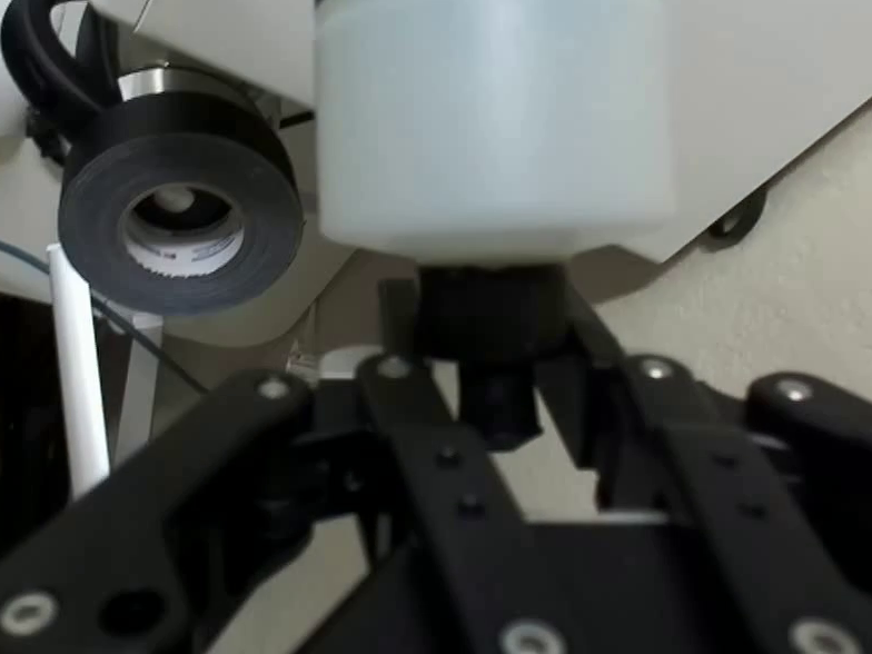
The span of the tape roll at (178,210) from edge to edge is 14.5 centimeters.
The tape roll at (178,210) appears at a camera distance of 54.0 centimeters.
